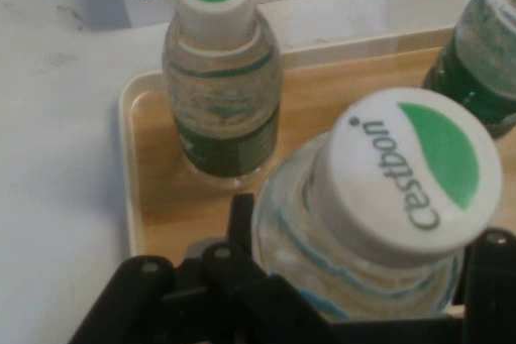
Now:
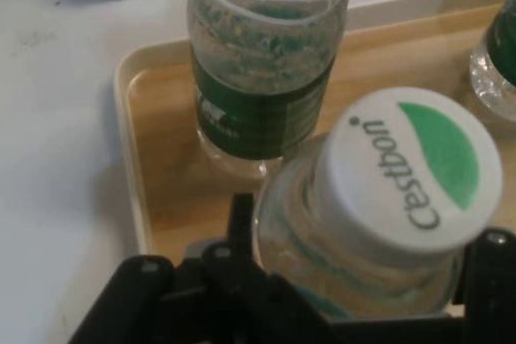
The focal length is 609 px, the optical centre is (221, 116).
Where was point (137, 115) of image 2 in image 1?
[138, 129]
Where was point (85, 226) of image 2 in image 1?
[91, 218]
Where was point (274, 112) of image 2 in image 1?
[229, 149]
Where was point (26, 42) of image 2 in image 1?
[53, 62]
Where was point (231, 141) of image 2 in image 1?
[202, 164]
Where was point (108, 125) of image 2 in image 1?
[114, 136]
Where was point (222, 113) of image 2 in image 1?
[192, 145]
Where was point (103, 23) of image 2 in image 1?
[115, 48]
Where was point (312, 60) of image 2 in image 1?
[253, 118]
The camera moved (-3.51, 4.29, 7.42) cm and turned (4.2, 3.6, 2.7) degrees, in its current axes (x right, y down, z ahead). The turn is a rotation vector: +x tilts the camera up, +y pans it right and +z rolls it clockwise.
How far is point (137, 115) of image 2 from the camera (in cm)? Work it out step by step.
Match in image 1: (138, 129)
Lens distortion: small
Corrected for the turn = (138, 129) rotated by (-4.2, -3.6, -2.7) degrees = (100, 179)
Disparity in y = 179 - 115 = 64 px
Pixels from centre = 179 - 116 = 63 px
Depth = (focal length * move down - pixels from centre * move ahead) / disparity = (609 * 4.29 - 63 * 7.42) / 64 = (2612.61 - 467.46) / 64 = 2145.15 / 64 = 33.5 cm
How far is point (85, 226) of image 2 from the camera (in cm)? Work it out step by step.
Match in image 1: (91, 218)
Lens distortion: small
Corrected for the turn = (91, 218) rotated by (-4.2, -3.6, -2.7) degrees = (54, 274)
Disparity in y = 274 - 226 = 48 px
Pixels from centre = 274 - 116 = 158 px
Depth = (focal length * move down - pixels from centre * move ahead) / disparity = (609 * 4.29 - 158 * 7.42) / 48 = (2612.61 - 1172.36) / 48 = 1440.25 / 48 = 30.0 cm
